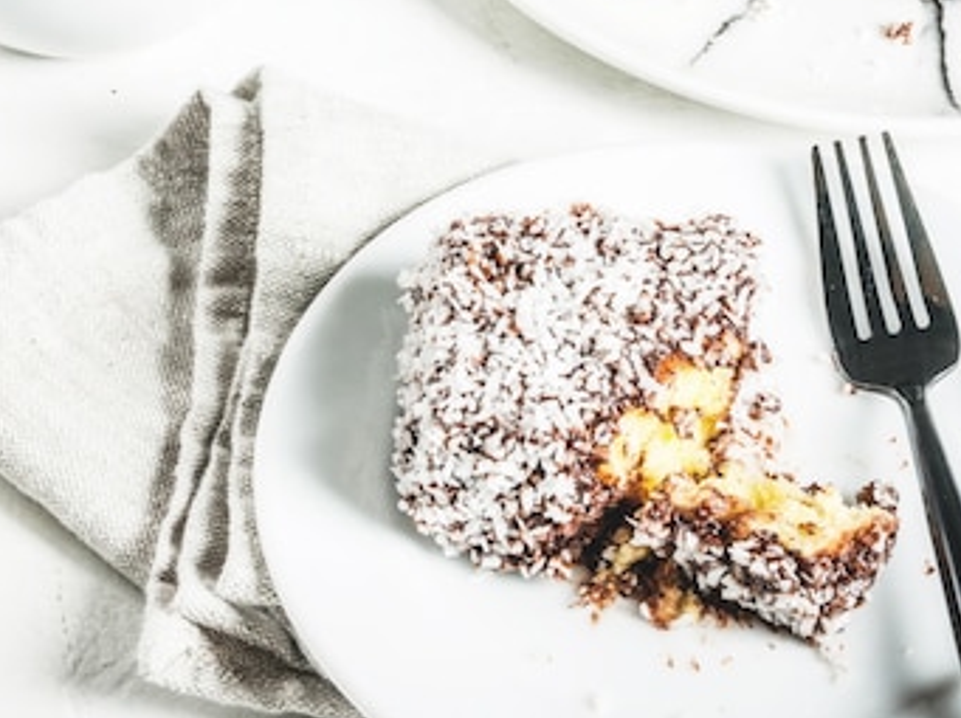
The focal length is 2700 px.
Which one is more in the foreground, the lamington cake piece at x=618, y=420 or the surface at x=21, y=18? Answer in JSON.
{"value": "lamington cake piece at x=618, y=420"}

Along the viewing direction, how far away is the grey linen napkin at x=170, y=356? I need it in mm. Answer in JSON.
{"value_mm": 536}

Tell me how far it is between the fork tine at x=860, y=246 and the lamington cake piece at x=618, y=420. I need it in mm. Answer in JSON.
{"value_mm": 73}

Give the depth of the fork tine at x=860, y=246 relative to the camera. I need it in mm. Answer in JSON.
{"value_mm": 532}

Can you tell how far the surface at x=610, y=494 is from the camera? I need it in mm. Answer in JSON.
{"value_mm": 492}

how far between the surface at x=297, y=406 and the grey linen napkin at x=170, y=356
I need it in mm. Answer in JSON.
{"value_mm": 39}

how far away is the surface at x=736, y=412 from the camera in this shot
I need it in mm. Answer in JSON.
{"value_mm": 506}

